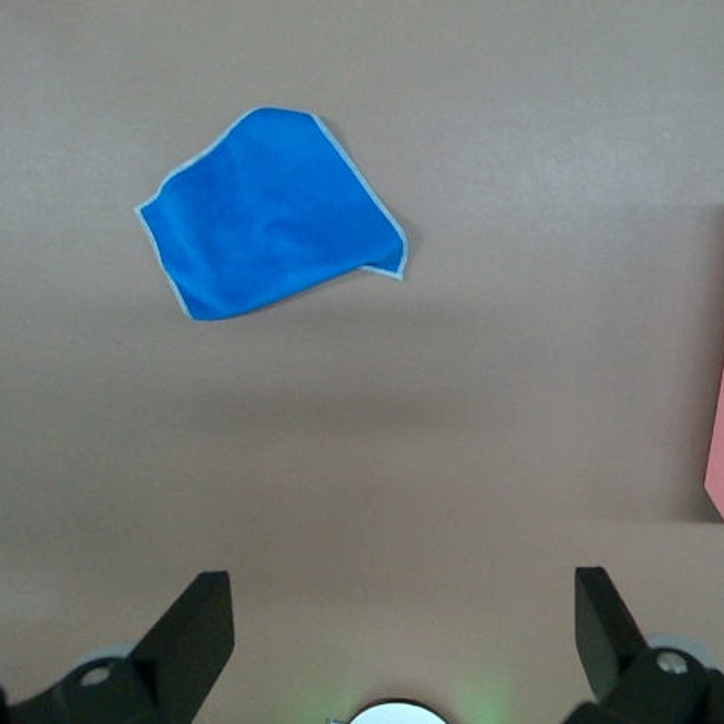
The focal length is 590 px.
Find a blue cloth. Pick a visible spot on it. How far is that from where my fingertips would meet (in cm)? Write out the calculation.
Where the fingertips would meet: at (405, 576), depth ~ 16.4 cm
Blue cloth: at (270, 214), depth ~ 58.6 cm
Forward = object depth - fingertip depth = 58.6 - 16.4 = 42.2 cm
Right of the fingertips ~ -16.3 cm
Down from the fingertips ~ -21.0 cm
Straight-line distance = sqrt(forward**2 + right**2 + down**2) = sqrt(42.2**2 + (-16.3)**2 + (-21.0)**2) = 49.9 cm
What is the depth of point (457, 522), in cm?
65.1
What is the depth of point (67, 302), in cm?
62.2
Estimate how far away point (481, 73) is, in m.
0.547
